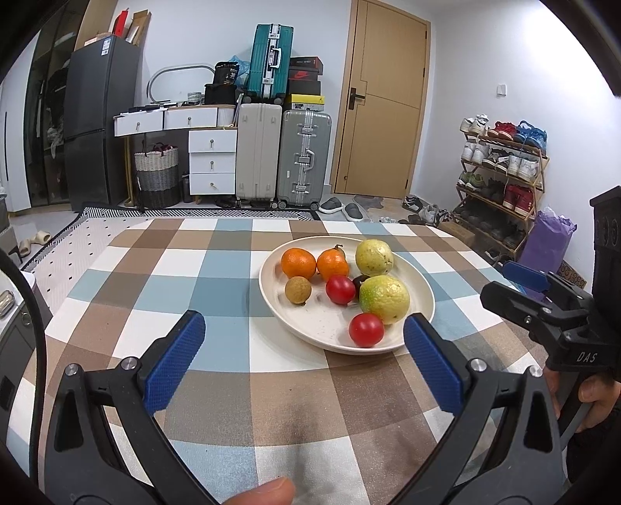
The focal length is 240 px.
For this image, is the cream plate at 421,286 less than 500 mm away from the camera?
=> yes
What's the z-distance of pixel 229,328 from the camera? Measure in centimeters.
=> Maybe 24.5 cm.
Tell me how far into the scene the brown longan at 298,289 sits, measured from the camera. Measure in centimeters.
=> Around 27.9 cm.
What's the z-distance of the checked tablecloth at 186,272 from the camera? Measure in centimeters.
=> It's 31.9 cm away.
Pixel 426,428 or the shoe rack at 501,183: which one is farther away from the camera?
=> The shoe rack at 501,183 is further.
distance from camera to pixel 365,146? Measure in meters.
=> It's about 2.429 m away.
